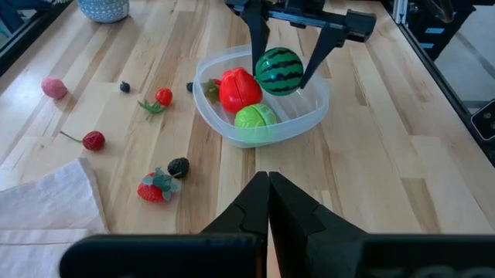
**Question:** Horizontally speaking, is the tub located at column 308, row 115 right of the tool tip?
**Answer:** yes

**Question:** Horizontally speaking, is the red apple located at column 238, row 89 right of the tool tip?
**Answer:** no

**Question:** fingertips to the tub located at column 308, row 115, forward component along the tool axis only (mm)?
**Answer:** I'd say 209 millimeters.

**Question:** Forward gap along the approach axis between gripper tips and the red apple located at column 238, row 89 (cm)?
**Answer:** I'd say 23.1 centimeters.

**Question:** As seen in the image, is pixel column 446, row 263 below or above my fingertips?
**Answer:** Pixel column 446, row 263 appears below the fingertips in the image.

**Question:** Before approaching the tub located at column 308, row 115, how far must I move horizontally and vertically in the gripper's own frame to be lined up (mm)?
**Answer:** It's 63 millimeters right and 21 millimeters down.

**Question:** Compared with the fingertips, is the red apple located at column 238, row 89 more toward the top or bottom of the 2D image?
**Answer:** The red apple located at column 238, row 89 is nearer the top of the 2D image than the fingertips.

